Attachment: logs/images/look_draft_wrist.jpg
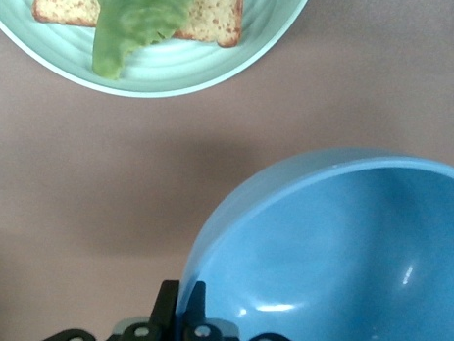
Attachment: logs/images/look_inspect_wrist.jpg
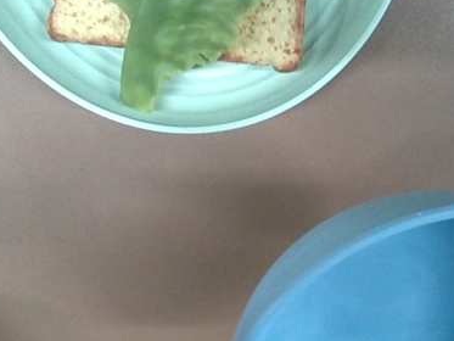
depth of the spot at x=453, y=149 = 26.2 centimetres
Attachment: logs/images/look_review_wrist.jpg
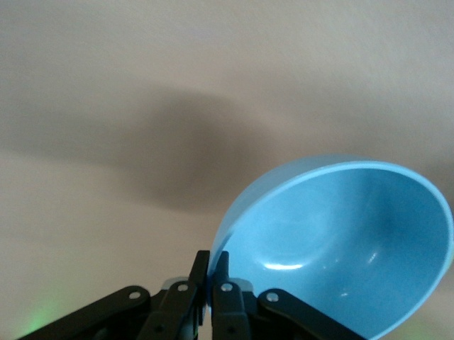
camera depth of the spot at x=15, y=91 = 25.5 centimetres
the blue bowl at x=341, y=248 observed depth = 19.5 centimetres
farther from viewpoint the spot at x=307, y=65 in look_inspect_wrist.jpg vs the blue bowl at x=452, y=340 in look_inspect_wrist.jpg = the spot at x=307, y=65 in look_inspect_wrist.jpg
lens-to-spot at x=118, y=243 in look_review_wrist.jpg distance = 34.6 centimetres
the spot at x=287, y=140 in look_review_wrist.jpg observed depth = 29.0 centimetres
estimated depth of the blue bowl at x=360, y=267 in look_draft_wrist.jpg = 19.8 centimetres
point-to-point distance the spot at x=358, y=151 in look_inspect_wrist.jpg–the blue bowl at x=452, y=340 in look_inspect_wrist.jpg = 11.6 centimetres
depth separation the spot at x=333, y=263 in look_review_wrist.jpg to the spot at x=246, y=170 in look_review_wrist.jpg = 10.9 centimetres
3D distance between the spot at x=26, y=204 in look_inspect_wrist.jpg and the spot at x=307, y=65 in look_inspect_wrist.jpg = 17.7 centimetres
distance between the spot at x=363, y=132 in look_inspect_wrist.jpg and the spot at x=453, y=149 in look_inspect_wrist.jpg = 5.4 centimetres
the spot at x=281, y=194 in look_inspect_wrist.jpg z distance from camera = 27.4 centimetres
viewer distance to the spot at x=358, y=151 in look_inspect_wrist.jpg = 26.4 centimetres
